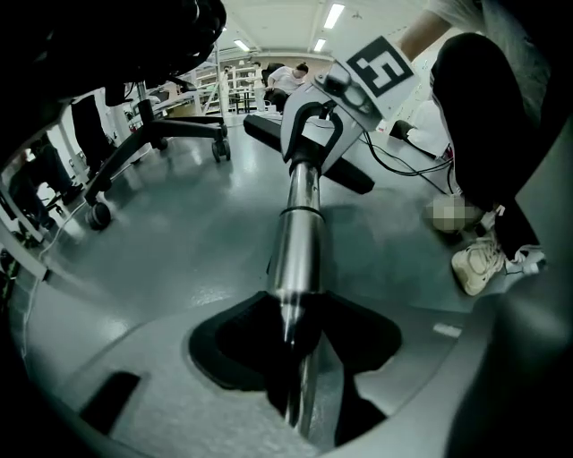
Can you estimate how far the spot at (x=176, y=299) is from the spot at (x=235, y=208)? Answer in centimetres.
~16.8 centimetres
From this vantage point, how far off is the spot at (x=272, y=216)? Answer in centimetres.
I'd estimate 22.4 centimetres.
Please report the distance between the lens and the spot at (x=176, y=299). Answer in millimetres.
Estimated at 127 millimetres.
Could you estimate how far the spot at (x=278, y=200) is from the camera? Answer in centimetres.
I'd say 25.2 centimetres.
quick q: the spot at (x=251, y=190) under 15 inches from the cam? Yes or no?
yes
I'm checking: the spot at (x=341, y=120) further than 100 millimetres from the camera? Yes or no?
yes
